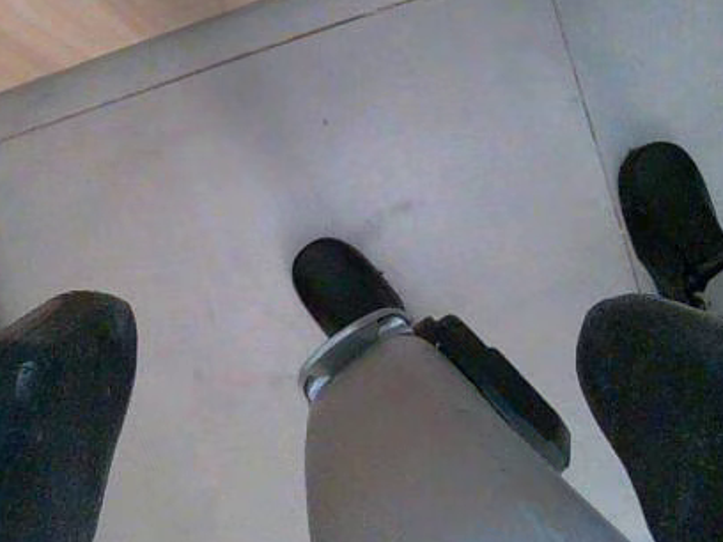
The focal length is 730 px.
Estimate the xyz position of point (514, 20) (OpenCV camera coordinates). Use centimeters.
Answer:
(13.2, -21.9, 63.6)

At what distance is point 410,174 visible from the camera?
0.645 m

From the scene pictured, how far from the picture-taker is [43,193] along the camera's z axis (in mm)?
634

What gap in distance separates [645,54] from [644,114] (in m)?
0.052

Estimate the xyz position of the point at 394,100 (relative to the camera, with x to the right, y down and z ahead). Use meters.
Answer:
(0.028, -0.151, 0.639)

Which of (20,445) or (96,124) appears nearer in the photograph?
(20,445)

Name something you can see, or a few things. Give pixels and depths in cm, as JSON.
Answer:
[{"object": "floor", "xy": [270, 147], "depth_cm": 63.9}]

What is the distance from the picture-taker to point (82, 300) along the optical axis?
9.4cm

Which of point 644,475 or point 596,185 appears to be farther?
point 596,185

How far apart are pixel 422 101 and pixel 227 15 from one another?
0.188m

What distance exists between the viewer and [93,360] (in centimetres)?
8.2

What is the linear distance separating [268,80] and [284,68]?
18 millimetres

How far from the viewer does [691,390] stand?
0.080 meters

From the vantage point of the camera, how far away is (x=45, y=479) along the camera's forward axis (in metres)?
0.067

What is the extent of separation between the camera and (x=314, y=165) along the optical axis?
64.2cm

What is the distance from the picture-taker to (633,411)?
92mm

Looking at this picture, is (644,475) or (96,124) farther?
(96,124)

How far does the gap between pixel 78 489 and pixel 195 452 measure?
611mm
